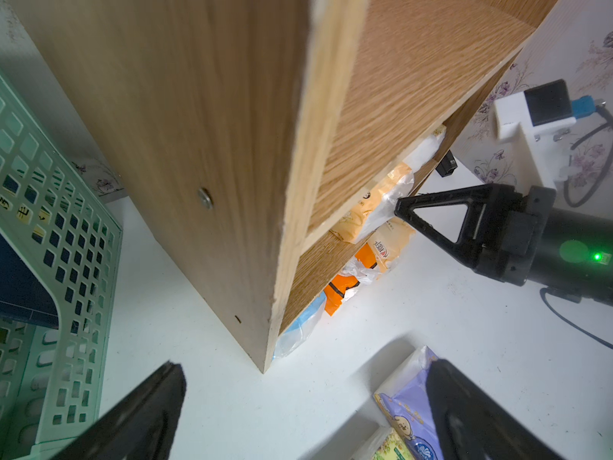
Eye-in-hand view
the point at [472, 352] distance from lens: 406 millimetres.
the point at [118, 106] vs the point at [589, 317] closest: The point at [118, 106].
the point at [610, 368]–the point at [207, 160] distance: 684 millimetres.
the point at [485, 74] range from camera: 175 millimetres.
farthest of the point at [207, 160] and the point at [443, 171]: The point at [443, 171].
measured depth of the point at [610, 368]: 430 millimetres.
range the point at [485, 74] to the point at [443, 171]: 473 millimetres.
